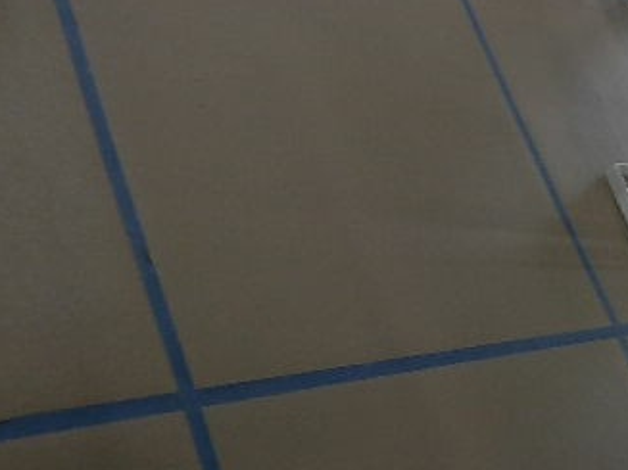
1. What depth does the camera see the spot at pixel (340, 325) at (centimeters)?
53.8 cm
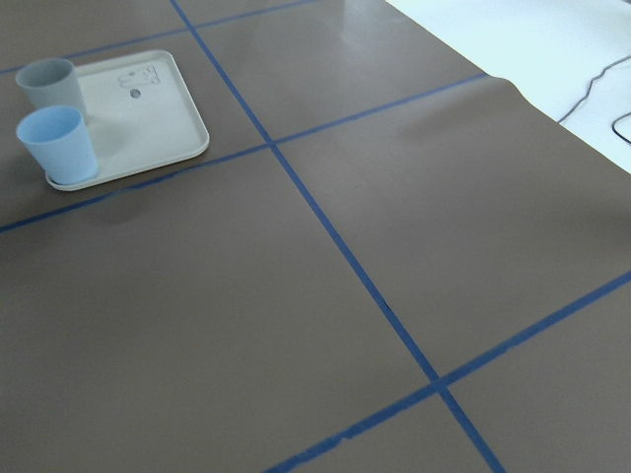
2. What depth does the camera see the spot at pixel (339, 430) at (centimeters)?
40.1 cm
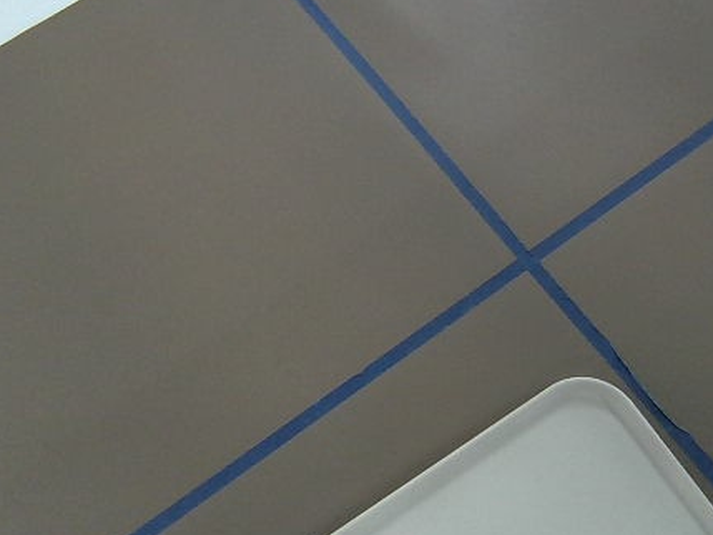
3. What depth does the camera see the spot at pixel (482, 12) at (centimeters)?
58.6 cm
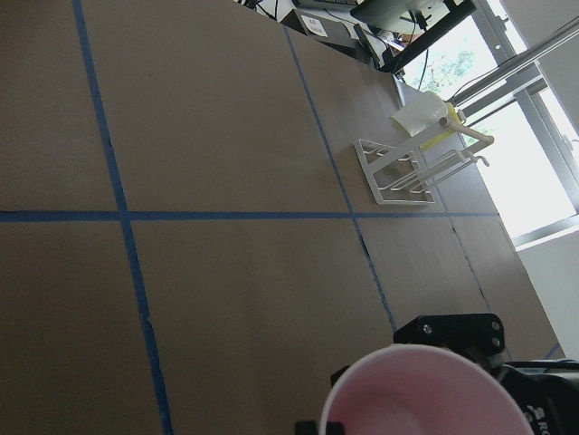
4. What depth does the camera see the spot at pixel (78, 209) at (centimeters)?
37.7 cm
